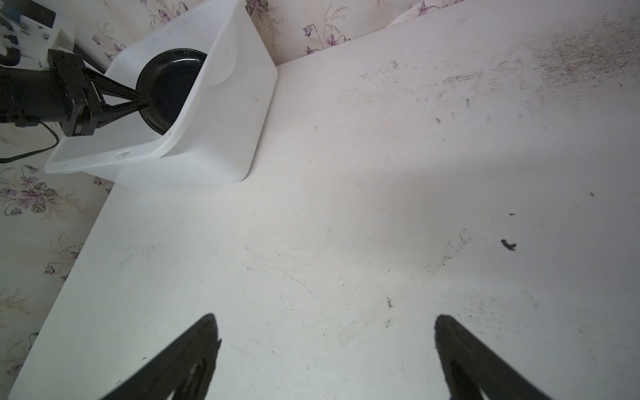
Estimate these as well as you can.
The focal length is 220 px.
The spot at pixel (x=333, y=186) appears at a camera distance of 32 cm.
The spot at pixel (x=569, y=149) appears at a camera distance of 22 cm.
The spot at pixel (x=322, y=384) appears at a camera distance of 23 cm.
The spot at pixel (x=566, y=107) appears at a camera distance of 24 cm.
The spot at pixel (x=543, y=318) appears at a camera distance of 18 cm.
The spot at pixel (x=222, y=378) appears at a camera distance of 28 cm.
